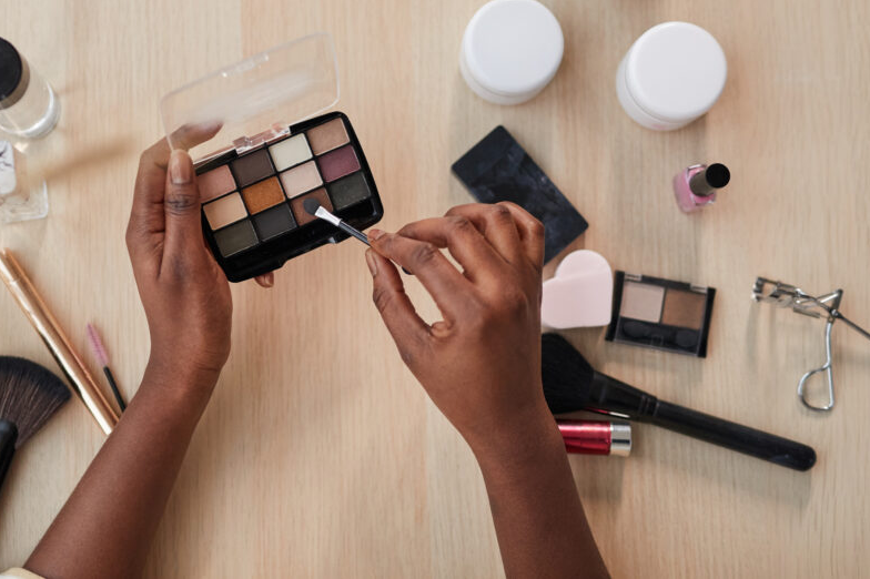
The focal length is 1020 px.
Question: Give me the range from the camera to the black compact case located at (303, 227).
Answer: approx. 579 mm

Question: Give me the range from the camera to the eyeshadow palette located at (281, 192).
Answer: approx. 582 mm

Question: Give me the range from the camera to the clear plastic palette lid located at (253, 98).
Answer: approx. 570 mm

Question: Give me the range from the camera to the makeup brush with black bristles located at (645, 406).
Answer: approx. 581 mm

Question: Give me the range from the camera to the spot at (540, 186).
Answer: approx. 604 mm

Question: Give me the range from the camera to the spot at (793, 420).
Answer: approx. 592 mm

